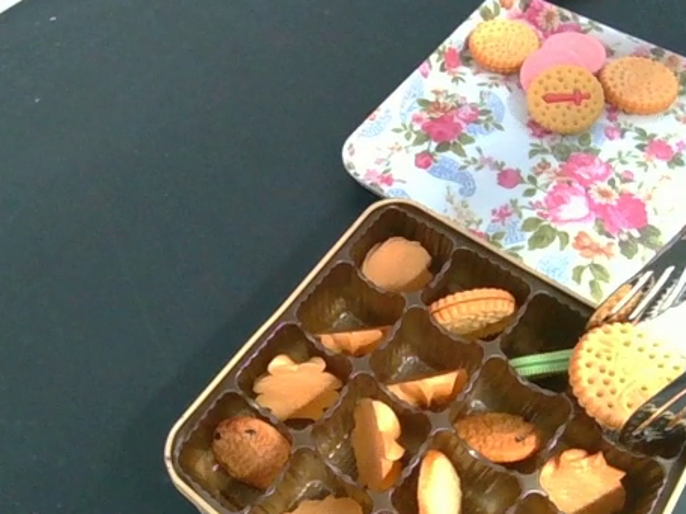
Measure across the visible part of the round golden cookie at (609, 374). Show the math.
True span ≈ 3.7 cm
Edge pixels: (579, 402), (651, 337)
Span in the image = √((651 − 579)² + (402 − 337)²) = 97 px
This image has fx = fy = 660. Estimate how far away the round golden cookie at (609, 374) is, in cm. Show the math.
Depth = focal length × true span ÷ span in the image = 660 × 3.7 ÷ 97 = 25.2 cm
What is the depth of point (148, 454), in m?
0.337
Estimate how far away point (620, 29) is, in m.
0.472
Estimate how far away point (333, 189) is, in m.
0.417
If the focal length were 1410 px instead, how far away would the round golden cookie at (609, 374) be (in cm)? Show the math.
Depth = focal length × true span ÷ span in the image = 1410 × 3.7 ÷ 97 = 53.8 cm
